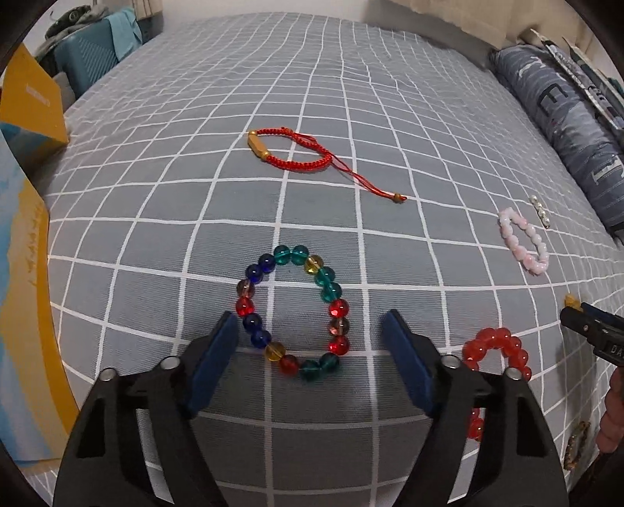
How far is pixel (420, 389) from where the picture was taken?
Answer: around 0.066 m
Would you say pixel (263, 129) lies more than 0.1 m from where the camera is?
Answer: yes
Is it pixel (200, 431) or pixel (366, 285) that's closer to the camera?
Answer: pixel (200, 431)
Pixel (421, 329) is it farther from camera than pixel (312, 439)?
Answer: yes
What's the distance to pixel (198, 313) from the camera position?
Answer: around 0.110 m
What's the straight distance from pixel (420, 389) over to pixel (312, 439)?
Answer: around 0.056 m
